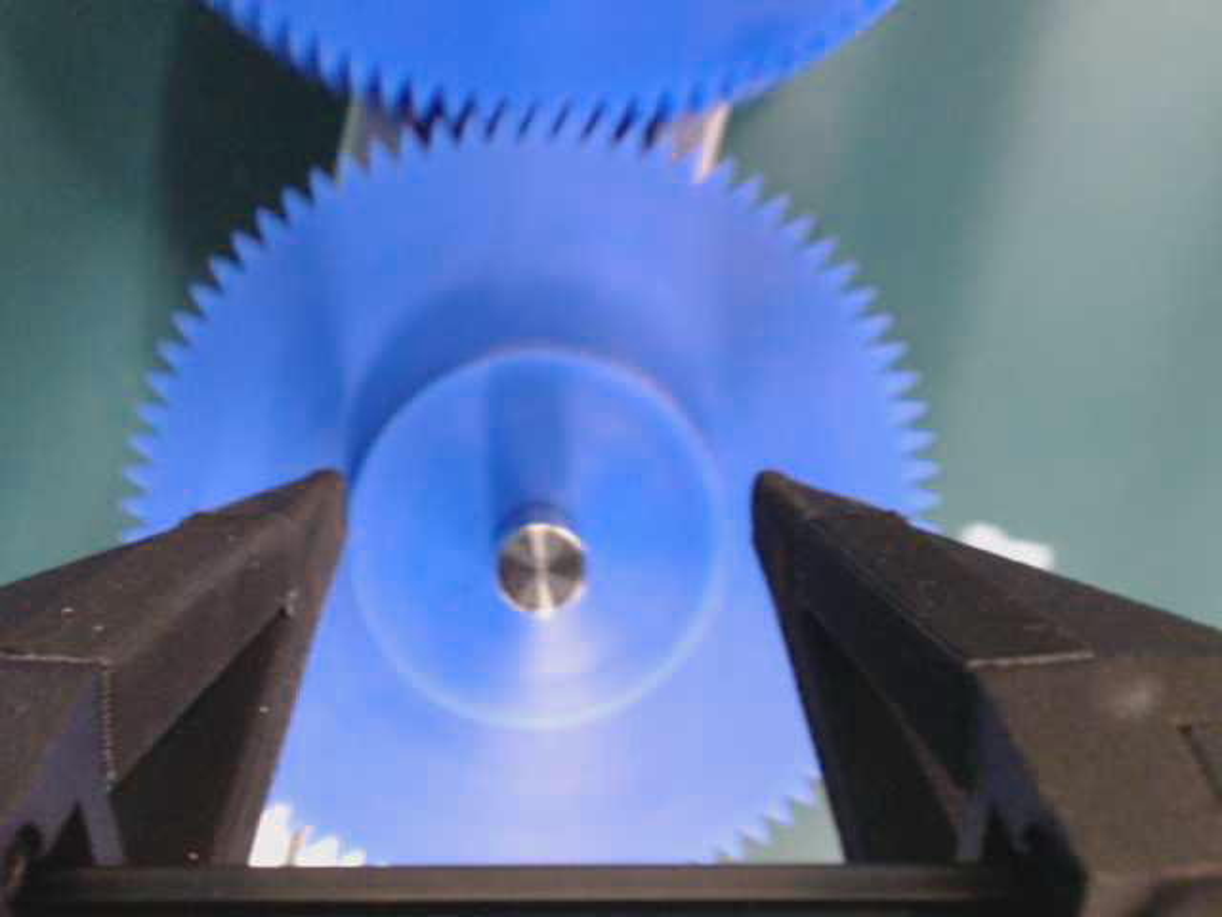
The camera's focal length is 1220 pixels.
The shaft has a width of 1.2 centimeters.
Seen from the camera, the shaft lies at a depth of 16.1 centimeters.
